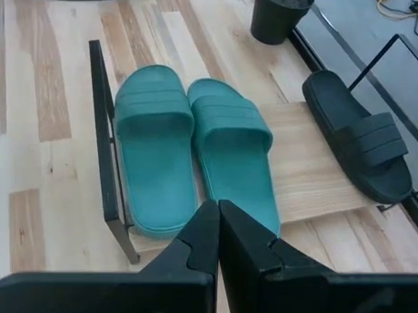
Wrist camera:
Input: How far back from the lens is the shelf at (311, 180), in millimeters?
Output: Looking through the camera, the shelf at (311, 180) is about 440 millimeters away.
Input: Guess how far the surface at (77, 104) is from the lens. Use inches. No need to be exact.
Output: Along the camera's viewing axis, the surface at (77, 104) is 19 inches out.
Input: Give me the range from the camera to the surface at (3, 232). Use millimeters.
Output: The distance from the camera to the surface at (3, 232) is 350 millimeters.
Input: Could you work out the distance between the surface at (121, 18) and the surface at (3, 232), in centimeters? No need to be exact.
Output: Measured in 3D, the distance from the surface at (121, 18) to the surface at (3, 232) is 47 centimeters.
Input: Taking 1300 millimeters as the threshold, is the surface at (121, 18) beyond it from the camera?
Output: no
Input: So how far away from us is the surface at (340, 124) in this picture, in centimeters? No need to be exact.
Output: From where the picture was taken, the surface at (340, 124) is about 47 centimeters away.
